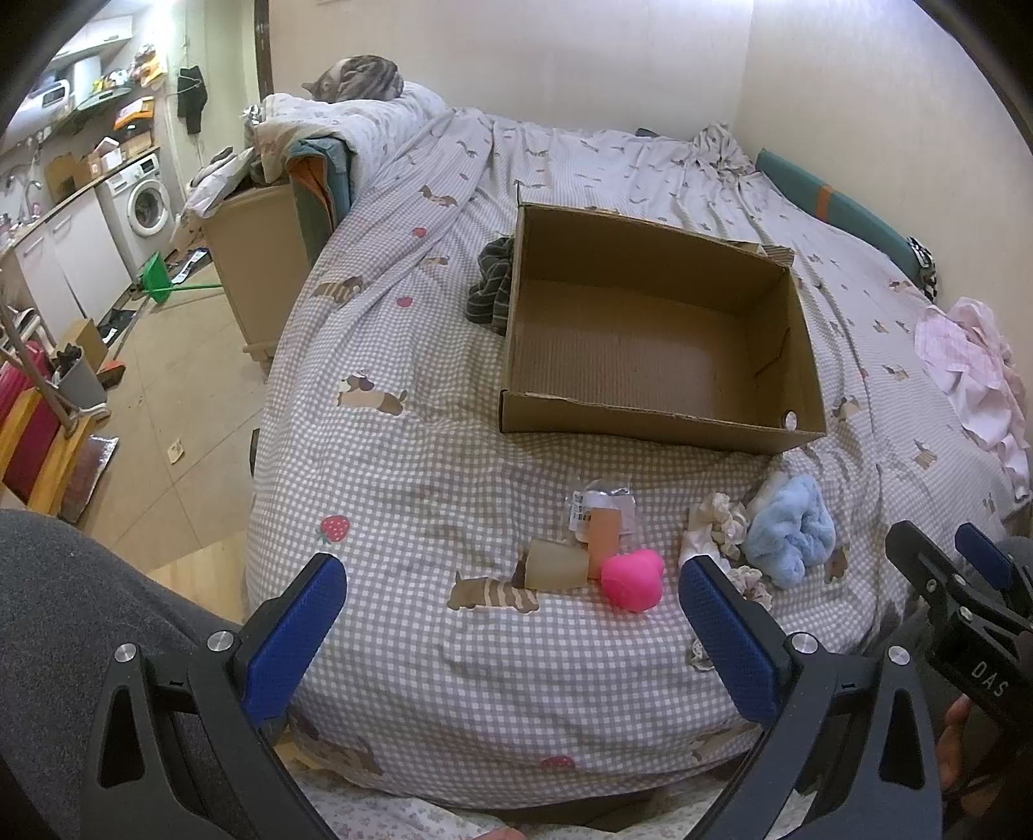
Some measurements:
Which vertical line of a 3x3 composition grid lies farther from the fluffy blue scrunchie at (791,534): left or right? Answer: left
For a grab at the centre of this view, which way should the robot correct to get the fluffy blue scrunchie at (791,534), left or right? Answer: right
